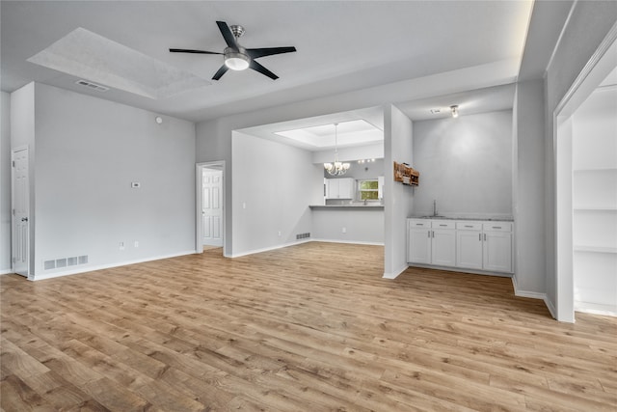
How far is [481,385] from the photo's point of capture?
192 centimetres

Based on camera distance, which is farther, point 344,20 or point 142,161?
point 142,161

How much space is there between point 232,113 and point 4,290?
4575 mm

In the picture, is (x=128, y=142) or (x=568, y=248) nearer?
(x=568, y=248)

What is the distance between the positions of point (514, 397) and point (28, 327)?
4.03 meters

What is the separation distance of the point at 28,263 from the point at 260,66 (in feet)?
15.7

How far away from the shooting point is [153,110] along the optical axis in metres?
6.17

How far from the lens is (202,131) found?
7.03 m

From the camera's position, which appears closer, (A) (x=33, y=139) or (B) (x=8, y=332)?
(B) (x=8, y=332)

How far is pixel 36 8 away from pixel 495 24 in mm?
4527

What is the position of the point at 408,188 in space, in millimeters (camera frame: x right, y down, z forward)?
(1886, -328, 5695)

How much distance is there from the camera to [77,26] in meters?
3.21

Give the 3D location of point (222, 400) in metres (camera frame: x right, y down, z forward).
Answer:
(-0.51, 1.16, 1.79)

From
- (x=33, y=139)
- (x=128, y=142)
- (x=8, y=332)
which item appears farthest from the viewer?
(x=128, y=142)

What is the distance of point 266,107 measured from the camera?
5.83m

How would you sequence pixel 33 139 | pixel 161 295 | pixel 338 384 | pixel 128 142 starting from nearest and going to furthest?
1. pixel 338 384
2. pixel 161 295
3. pixel 33 139
4. pixel 128 142

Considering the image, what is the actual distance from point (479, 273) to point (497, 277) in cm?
26

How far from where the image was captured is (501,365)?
2164 mm

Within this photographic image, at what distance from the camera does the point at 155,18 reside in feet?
10.1

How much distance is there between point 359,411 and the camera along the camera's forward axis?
1.68m

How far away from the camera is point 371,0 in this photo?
2779 mm

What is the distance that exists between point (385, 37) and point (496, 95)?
2186 mm

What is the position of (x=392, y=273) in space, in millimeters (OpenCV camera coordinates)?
(1312, 1050, 4688)
